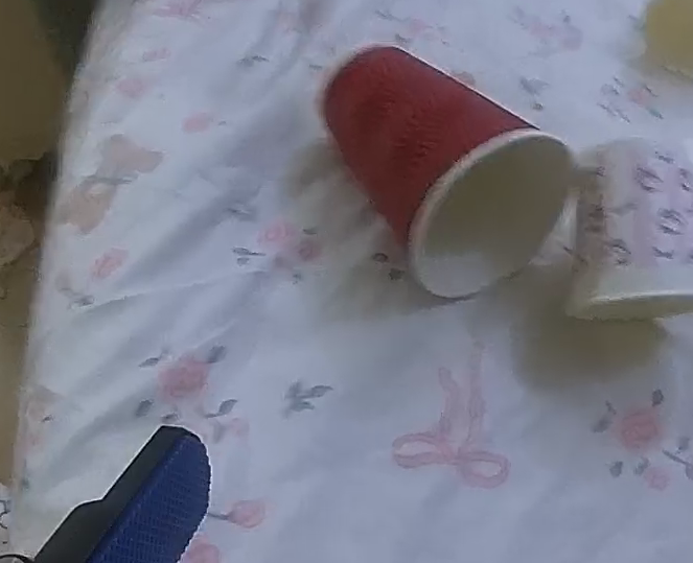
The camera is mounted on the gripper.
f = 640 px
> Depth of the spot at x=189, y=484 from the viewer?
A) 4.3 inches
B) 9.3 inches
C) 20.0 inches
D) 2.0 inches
A
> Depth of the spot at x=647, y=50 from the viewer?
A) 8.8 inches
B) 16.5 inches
B
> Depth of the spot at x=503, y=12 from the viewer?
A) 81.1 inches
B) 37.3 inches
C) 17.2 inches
C
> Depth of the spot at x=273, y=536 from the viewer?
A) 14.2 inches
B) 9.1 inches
B
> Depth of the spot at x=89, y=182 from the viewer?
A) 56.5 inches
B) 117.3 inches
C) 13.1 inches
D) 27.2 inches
C
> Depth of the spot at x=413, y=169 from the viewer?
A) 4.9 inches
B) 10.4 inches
B
